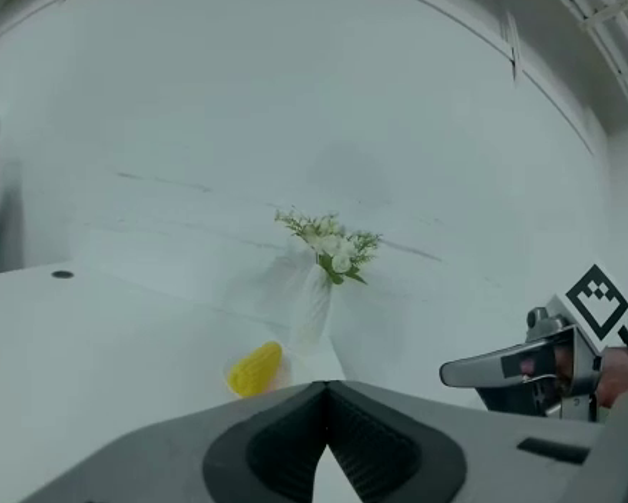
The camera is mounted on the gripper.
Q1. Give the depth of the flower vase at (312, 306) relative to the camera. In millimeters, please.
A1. 447

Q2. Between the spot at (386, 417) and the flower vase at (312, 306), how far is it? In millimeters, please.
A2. 390

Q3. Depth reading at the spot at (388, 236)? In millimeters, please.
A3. 618

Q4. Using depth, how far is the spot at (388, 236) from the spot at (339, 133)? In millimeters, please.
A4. 329

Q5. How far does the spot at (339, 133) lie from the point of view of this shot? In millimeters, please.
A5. 587

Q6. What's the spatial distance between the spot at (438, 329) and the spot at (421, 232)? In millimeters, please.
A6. 347

